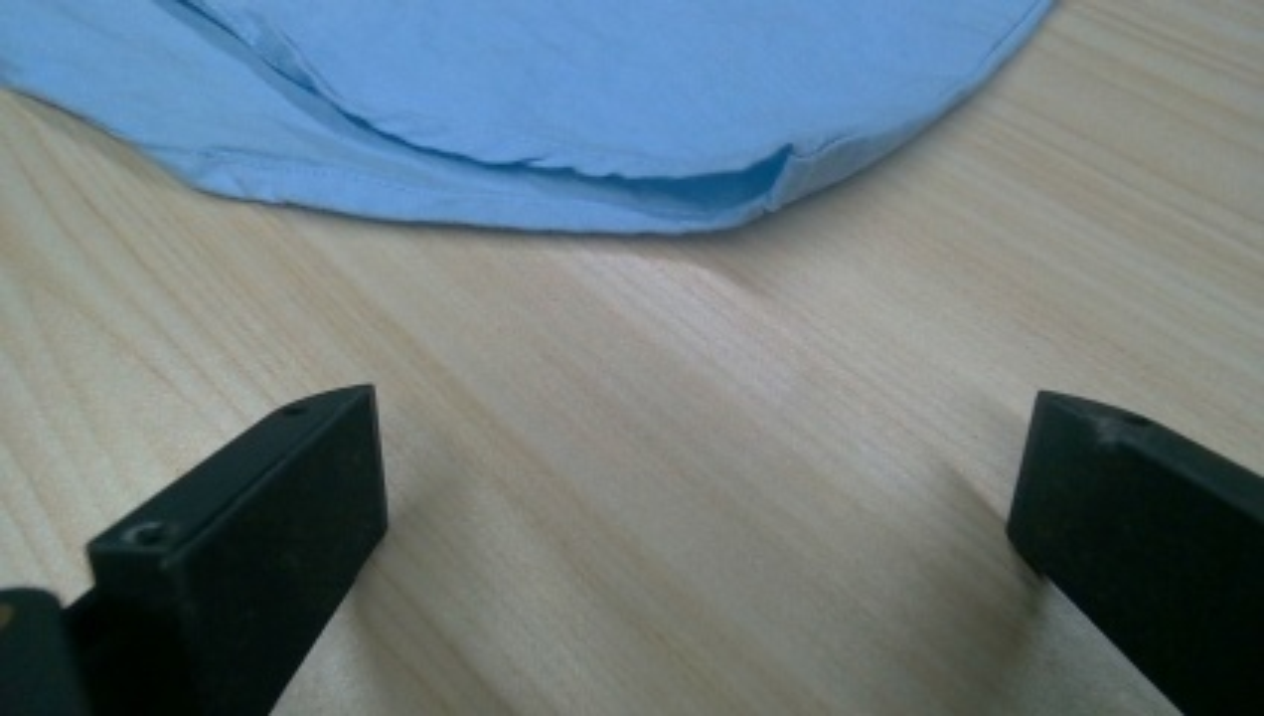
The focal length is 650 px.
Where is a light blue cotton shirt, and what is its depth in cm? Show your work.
Location: (597, 90)
Opposite edges: (81, 117), (937, 117)
Apparent size = 937 − 81 = 856 px
Physical size ≈ 16.6 cm
Distance = focal length × physical size / apparent size = 650 × 16.6 / 856 = 12.6 cm
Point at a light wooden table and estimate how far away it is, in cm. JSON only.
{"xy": [672, 392], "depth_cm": 10.2}
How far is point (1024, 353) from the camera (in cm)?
10.5
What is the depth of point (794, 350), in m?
0.105
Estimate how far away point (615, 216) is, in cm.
11.6
